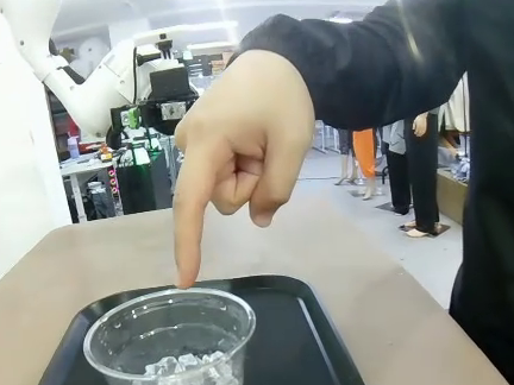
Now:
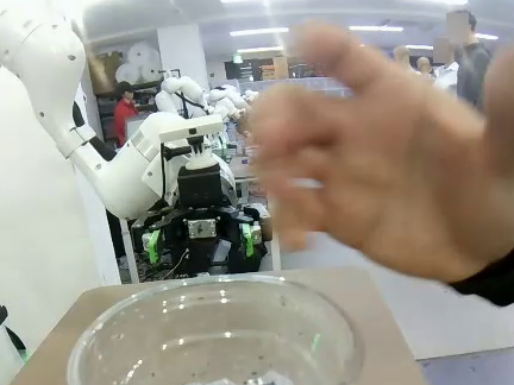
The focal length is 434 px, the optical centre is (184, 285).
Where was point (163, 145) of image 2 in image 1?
[136, 51]
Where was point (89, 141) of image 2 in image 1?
[63, 68]
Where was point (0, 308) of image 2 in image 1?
out of view
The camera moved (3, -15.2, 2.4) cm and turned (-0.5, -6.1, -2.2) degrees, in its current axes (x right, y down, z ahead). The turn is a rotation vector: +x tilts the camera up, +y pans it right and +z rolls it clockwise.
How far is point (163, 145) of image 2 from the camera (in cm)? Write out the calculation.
Same point in image 1: (136, 51)
Lens distortion: too large to triangulate
Depth by eye ~ 52.5 cm
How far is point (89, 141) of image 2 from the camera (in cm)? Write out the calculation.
Same point in image 1: (63, 68)
Lens distortion: too large to triangulate
Depth by eye ~ 64.4 cm
